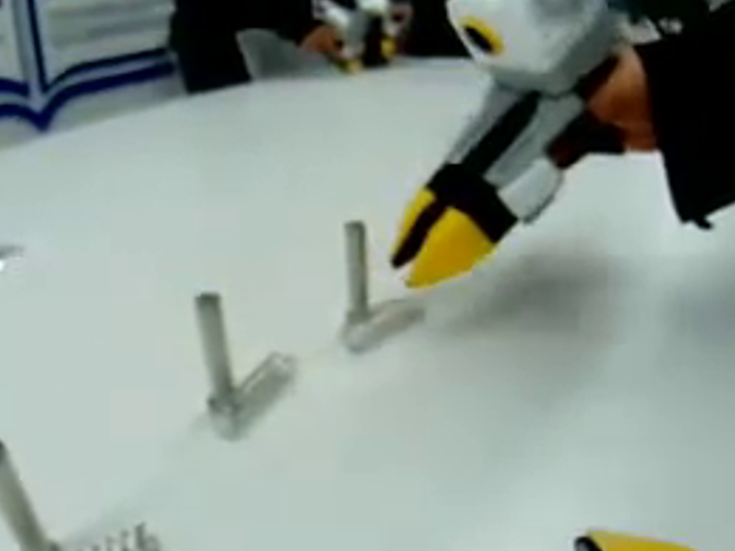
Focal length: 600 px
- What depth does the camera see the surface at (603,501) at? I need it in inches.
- Looks like 8.4 in.
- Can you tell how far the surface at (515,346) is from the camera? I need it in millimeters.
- Around 319 mm.
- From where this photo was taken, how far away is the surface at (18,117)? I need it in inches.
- Its depth is about 77.5 in.
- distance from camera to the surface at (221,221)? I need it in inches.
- 20.0 in from the camera.
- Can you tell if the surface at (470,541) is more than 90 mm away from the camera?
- Yep
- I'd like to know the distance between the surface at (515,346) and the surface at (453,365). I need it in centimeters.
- They're about 4.1 cm apart.
